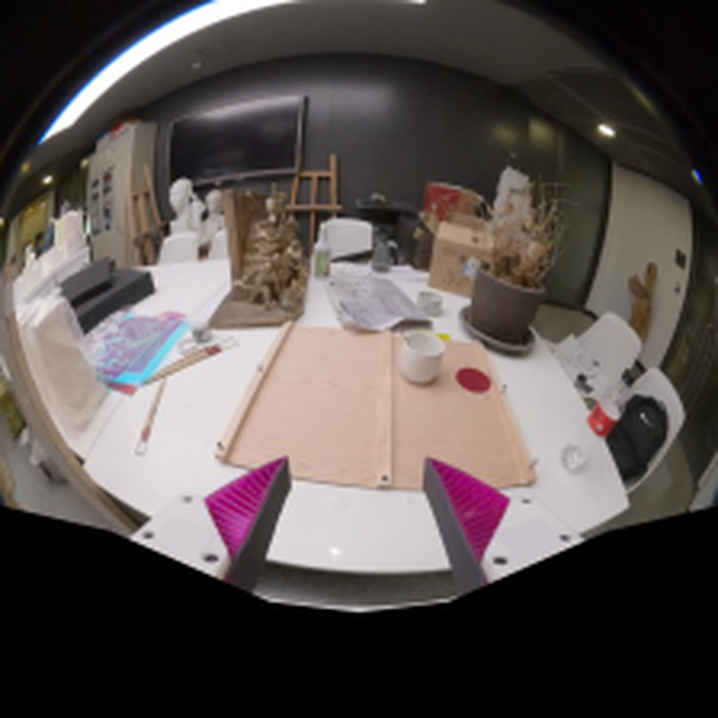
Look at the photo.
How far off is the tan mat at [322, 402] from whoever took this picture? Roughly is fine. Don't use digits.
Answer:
Fifty-five centimetres.
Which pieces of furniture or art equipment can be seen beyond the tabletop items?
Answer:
White chairs, wooden easels, a cabinet, white busts
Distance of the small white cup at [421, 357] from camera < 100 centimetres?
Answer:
Yes.
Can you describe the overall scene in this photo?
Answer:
A gripper with two magenta-lined fingers faces a white table in a room that looks like an art studio. The table holds a tan mat with a white cup on it, a carved brown sculpture, a potted plant with dry stems, and assorted papers and tools. Behind it are a dark wall with a screen, wooden easels, white busts and white chairs.
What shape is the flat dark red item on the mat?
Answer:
Round, like a disc
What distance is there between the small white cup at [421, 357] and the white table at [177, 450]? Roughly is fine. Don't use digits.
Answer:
Fifty-one centimetres.
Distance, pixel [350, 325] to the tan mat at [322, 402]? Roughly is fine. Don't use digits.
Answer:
Twenty-eight centimetres.
